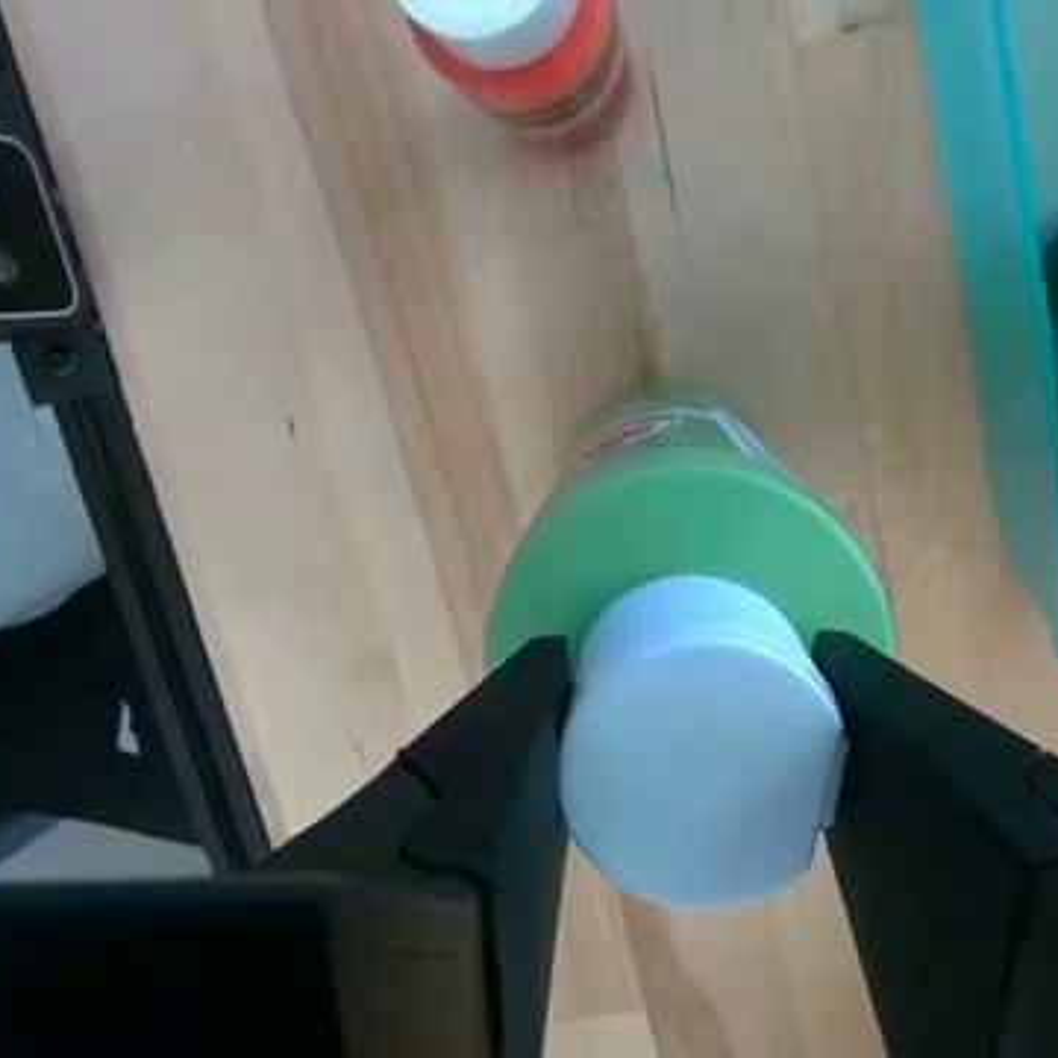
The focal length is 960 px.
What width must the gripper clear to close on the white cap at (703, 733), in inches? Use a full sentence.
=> The white cap at (703, 733) has a width of 1.0 in.
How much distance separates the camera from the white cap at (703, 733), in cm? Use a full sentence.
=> The white cap at (703, 733) sits 8.6 cm from the camera.
